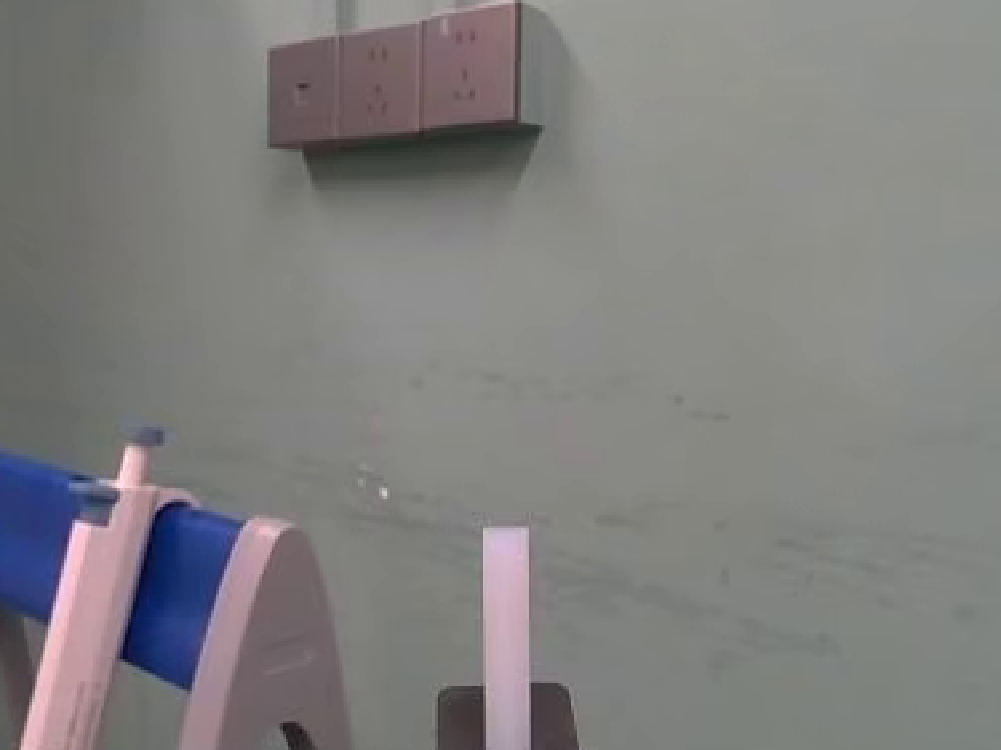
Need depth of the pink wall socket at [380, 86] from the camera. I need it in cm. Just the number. 81.9
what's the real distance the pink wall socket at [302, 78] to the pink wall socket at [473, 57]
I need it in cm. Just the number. 17.8
